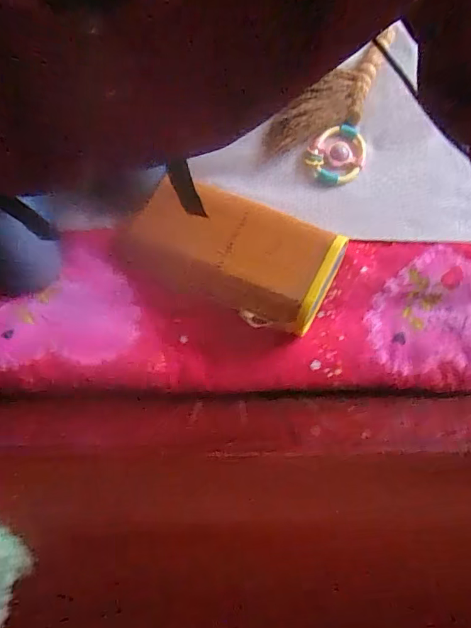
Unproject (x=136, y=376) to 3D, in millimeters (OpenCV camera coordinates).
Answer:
(-155, 98, 738)

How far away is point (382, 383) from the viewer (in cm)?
71.3

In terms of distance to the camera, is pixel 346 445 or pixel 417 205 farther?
pixel 417 205

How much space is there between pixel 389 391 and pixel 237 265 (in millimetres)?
305

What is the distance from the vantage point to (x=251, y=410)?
718 millimetres

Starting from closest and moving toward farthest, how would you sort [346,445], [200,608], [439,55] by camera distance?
[439,55] < [200,608] < [346,445]

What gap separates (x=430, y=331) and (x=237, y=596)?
1.573 feet

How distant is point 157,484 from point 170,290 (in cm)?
30.0

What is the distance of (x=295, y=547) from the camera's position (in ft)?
2.16

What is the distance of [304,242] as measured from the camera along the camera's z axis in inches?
28.26

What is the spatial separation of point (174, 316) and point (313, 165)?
36.0 centimetres

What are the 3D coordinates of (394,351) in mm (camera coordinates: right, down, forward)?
(247, 58, 727)

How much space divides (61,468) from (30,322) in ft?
0.73

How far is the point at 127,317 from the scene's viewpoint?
752mm

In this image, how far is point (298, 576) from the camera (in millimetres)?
637

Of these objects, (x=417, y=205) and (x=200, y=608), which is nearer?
(x=200, y=608)

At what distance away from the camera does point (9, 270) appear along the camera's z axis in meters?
0.75

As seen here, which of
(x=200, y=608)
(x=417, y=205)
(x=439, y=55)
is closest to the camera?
(x=439, y=55)

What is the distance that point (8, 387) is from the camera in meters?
0.69

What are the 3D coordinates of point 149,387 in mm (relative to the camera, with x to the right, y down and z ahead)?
(-134, 115, 735)

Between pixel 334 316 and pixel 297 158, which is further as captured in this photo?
pixel 297 158

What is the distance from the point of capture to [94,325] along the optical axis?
74.2 centimetres

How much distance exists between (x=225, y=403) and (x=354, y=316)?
24.5 centimetres
